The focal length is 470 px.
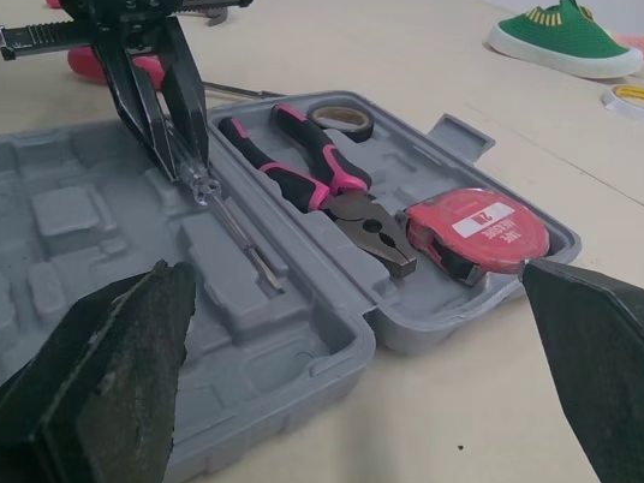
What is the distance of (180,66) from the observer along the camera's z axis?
0.23m

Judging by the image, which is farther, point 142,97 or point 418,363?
point 142,97

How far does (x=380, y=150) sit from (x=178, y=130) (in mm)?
124

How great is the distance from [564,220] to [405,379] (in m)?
0.16

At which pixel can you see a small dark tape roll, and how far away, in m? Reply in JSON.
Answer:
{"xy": [340, 115], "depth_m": 0.316}

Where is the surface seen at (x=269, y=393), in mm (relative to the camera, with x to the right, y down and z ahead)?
(-16, 47, 149)

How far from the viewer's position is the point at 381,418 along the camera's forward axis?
0.511ft

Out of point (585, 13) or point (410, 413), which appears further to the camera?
point (585, 13)

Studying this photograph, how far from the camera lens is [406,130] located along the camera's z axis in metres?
0.31

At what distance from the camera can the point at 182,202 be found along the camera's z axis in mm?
225

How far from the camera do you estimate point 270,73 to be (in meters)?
0.39

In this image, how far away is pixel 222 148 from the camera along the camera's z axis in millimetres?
253

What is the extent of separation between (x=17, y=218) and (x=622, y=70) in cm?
60.7

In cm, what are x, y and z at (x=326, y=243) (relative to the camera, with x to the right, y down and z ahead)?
(0.2, 0.1, 20.1)

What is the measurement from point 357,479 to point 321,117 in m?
0.23

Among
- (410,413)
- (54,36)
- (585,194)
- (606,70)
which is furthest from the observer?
(606,70)

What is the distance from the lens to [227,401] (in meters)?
0.15

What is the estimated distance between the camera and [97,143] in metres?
0.25
